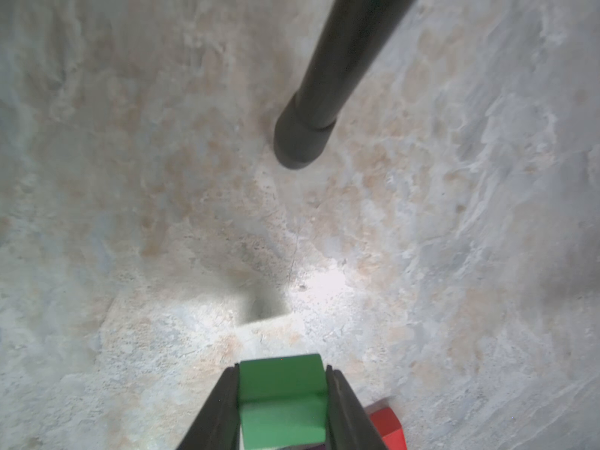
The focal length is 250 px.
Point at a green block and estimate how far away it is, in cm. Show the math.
Location: (285, 422)
Edges: (242, 427), (326, 417)
Span in pixels = √((326 − 242)² + (427 − 417)²) = 85 px
Actual span ≈ 2.7 cm
Distance from the camera = focal length × actual span ÷ span in pixels = 250 × 2.7 ÷ 85 = 7.9 cm
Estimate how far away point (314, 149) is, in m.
0.084
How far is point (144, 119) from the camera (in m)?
0.083
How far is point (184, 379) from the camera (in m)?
0.121
